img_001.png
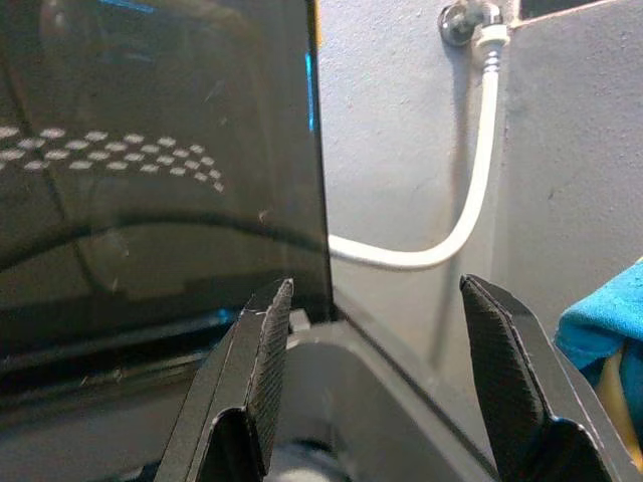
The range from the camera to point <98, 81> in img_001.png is 23.6 centimeters.
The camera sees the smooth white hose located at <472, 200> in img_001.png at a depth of 46.7 centimeters.
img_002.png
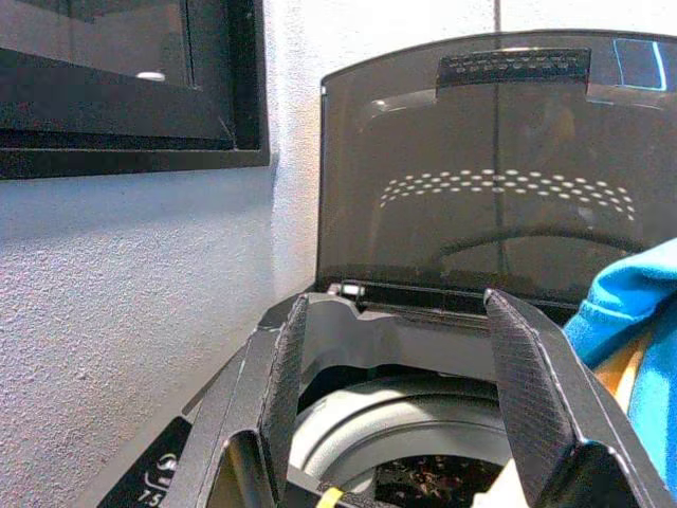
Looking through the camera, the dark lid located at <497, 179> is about 47.8 centimeters away.
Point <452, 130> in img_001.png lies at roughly 55.2 centimeters from the camera.
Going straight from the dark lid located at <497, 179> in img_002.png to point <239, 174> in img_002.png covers 35.9 centimeters.
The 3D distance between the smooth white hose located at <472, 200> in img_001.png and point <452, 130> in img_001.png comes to 13.3 centimeters.
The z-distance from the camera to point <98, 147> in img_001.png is 24.6 centimeters.
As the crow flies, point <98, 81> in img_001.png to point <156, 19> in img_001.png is 5.0 centimeters.
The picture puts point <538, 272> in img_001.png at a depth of 60.1 centimeters.
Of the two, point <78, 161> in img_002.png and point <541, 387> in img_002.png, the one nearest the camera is point <541, 387> in img_002.png.
